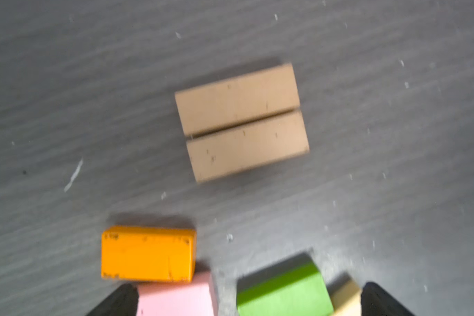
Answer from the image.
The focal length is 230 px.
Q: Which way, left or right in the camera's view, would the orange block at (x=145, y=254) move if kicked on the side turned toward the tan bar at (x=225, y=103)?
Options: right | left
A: left
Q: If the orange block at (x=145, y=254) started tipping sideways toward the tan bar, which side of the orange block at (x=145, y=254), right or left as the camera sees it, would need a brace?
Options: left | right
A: right
